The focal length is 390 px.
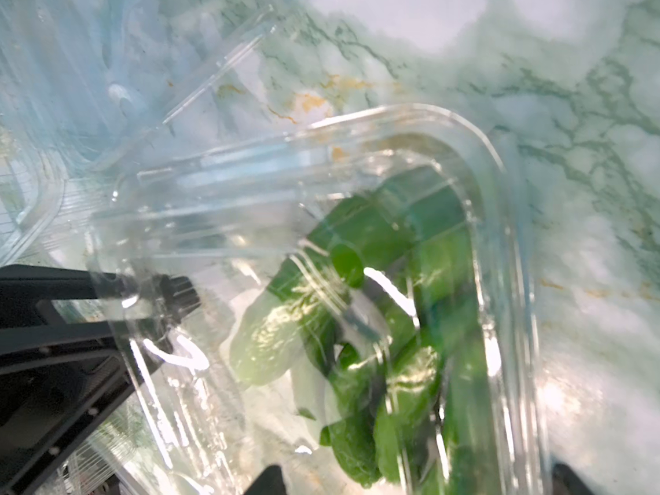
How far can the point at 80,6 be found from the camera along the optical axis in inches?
8.85

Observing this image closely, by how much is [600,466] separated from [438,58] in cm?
13.3

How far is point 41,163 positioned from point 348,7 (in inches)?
10.44

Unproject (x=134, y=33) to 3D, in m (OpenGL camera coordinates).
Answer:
(-0.087, 0.092, -0.204)

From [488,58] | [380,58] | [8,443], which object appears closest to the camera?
[488,58]

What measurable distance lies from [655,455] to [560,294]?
5.5cm

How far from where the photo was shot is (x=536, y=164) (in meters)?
0.104

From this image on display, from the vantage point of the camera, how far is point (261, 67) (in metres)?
0.160

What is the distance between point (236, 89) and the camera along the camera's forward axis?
171mm

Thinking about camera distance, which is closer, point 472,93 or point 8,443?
point 472,93

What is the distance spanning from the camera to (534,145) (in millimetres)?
103

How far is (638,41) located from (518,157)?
1.45 inches

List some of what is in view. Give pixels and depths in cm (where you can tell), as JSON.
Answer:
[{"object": "small green peppers", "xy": [370, 359]}, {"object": "open clear container", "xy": [510, 215]}, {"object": "raised lid", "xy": [81, 106], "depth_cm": 25.2}]

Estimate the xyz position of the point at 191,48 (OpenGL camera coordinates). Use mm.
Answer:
(-56, 78, -182)

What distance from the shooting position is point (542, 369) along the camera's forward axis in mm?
116

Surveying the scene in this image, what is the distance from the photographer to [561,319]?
0.108 m

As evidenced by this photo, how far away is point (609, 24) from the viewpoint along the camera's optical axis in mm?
86

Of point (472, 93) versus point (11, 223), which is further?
point (11, 223)
